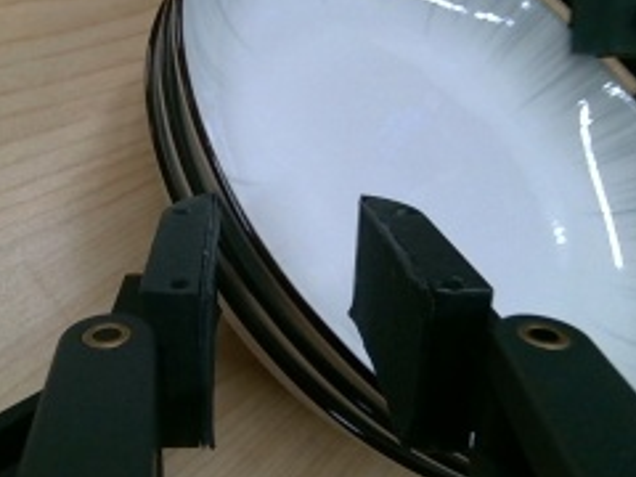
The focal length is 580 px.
| straight-line distance the plate at x=420, y=144 to the surface at x=555, y=239 (inches) | 2.4 |
| the plate at x=420, y=144 distance from lens (inches) | 8.2 |
| farthest of the surface at x=571, y=337 and the surface at x=586, y=292 | surface at x=586, y=292 |
